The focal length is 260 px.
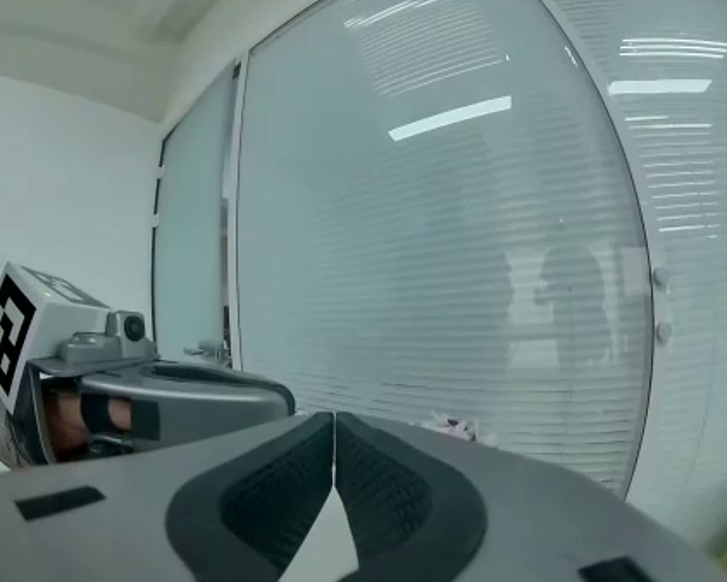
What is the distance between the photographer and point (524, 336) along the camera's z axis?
18.64 inches

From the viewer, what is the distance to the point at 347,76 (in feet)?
2.123

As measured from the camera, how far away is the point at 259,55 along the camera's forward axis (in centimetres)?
86.3

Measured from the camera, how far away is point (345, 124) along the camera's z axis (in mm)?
652

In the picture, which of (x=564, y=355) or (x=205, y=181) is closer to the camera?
(x=564, y=355)

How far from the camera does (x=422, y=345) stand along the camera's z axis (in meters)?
0.568

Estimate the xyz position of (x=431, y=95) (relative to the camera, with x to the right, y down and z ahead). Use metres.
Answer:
(0.177, -0.472, 0.540)

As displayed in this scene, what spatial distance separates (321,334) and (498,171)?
0.574 metres

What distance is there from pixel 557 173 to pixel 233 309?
38.64 inches

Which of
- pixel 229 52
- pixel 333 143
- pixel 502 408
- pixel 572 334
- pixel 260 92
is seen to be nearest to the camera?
pixel 572 334

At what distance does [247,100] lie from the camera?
34.36 inches

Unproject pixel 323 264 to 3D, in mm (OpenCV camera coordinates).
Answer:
(-108, -72, 688)

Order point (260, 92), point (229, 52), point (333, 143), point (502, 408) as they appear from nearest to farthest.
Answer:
point (502, 408), point (333, 143), point (260, 92), point (229, 52)

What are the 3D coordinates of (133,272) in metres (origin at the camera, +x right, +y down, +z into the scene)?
(-1.389, -0.100, 1.228)

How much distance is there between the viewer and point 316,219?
2.290 ft

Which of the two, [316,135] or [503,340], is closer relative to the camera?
[503,340]

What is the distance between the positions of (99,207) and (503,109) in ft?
6.446

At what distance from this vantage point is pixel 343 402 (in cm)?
65.9

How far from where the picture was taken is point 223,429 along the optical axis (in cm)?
10.6

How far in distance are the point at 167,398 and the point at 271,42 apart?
1.402 metres

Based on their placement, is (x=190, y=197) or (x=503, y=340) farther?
(x=190, y=197)

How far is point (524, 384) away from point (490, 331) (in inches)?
5.04

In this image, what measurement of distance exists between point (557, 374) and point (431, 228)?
390 millimetres
